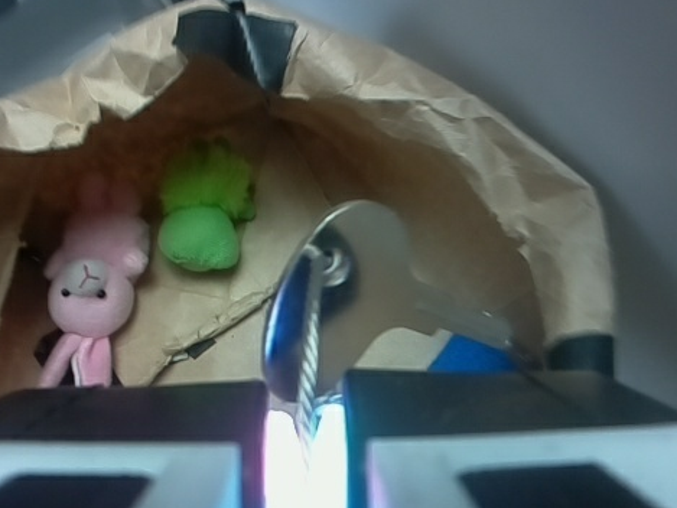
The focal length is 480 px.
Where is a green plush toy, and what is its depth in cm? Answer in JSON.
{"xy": [207, 188], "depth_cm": 22.2}
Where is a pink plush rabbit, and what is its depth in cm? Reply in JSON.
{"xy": [101, 256], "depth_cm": 21.8}
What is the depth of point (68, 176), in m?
0.234
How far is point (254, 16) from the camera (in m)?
0.148
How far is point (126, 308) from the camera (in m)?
0.222
